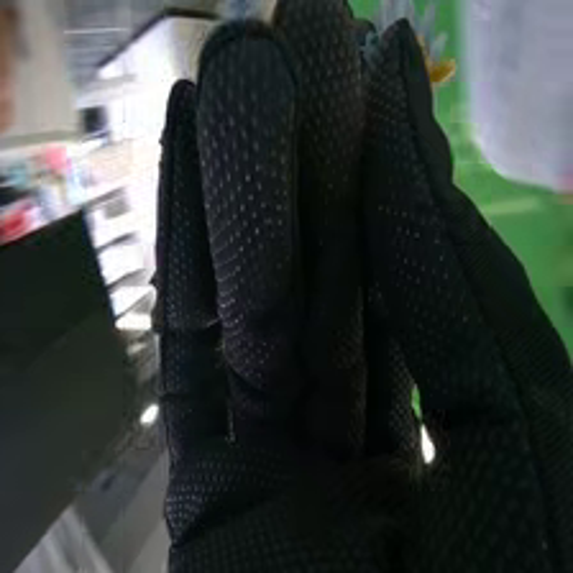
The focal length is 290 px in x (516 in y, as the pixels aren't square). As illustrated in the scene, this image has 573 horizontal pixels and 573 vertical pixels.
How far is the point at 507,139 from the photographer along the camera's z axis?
2.040ft

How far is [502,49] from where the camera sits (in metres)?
0.581

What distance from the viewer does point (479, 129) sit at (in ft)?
2.107

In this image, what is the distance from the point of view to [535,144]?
0.600m

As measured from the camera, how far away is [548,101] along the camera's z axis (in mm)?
568

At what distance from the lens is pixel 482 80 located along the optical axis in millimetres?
614
